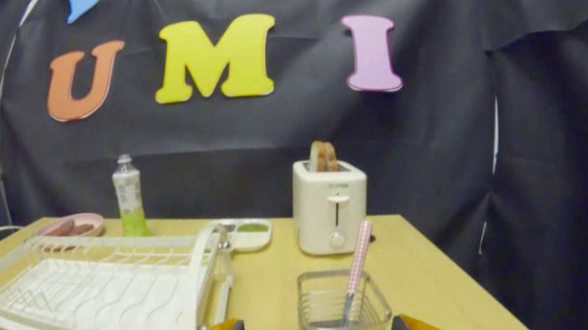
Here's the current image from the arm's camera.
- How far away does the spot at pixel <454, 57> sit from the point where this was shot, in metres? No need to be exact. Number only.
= 0.79
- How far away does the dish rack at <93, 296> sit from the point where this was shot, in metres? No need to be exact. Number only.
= 0.32
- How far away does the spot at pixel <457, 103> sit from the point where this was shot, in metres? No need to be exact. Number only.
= 0.80
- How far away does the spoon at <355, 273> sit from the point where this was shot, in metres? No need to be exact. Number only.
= 0.26
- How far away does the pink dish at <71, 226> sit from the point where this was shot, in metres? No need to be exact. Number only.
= 0.61
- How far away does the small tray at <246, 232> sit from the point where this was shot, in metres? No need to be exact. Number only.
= 0.61
